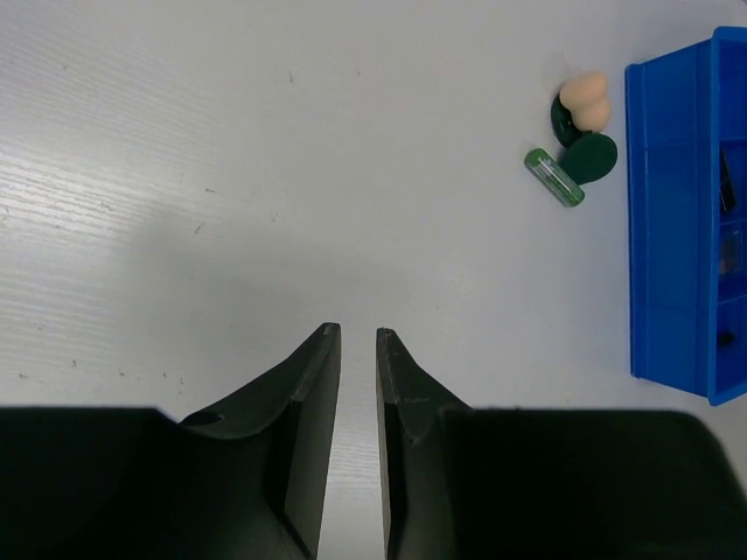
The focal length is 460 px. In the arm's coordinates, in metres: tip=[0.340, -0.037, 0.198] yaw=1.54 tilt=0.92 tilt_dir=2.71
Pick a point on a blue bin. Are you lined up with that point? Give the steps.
Blue bin: pixel (685, 96)
Going straight down, the gripper lands at: (242, 292)
Offset right in the image ≈ 0.381 m
Offset up in the image ≈ 0.174 m
Image right, in the arm's axes = (cos(yaw), sin(yaw)) = (cos(1.54), sin(1.54)) = (0.031, 1.000)
Image up, in the arm's axes = (-sin(yaw), cos(yaw)) = (-1.000, 0.031)
Move = offset right × image right + offset up × image up = 0.381 × (0.031, 1.000) + 0.174 × (-1.000, 0.031) = (-0.162, 0.386) m
New position = tip + move = (0.340, -0.037) + (-0.162, 0.386) = (0.178, 0.349) m
Length of the move = √((-0.162)² + 0.386²) = 0.419 m
Lined up (within 0.02 m)? 0.419 ≥ 0.02, so no
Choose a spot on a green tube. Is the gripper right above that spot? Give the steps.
Green tube: pixel (538, 160)
Going straight down, the gripper lands at: (242, 292)
Offset right in the image ≈ 0.252 m
Offset up in the image ≈ 0.112 m
Image right, in the arm's axes = (cos(yaw), sin(yaw)) = (cos(1.54), sin(1.54)) = (0.031, 1.000)
Image up, in the arm's axes = (-sin(yaw), cos(yaw)) = (-1.000, 0.031)
Move = offset right × image right + offset up × image up = 0.252 × (0.031, 1.000) + 0.112 × (-1.000, 0.031) = (-0.104, 0.255) m
New position = tip + move = (0.340, -0.037) + (-0.104, 0.255) = (0.236, 0.218) m
Length of the move = √((-0.104)² + 0.255²) = 0.275 m
Lined up (within 0.02 m)? 0.275 ≥ 0.02, so no
